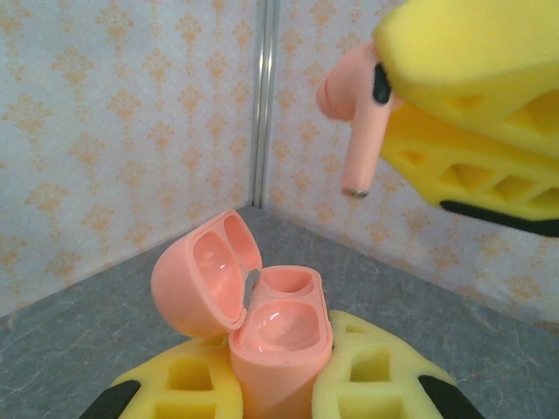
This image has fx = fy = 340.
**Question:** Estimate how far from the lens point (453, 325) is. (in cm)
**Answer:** 57.4 cm.

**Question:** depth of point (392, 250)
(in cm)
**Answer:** 76.5 cm.

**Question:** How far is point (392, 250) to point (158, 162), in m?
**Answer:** 0.531 m.

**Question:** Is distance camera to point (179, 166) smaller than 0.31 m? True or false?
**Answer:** False.

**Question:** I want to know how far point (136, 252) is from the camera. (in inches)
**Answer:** 27.0 in.

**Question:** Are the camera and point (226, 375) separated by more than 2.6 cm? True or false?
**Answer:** True.

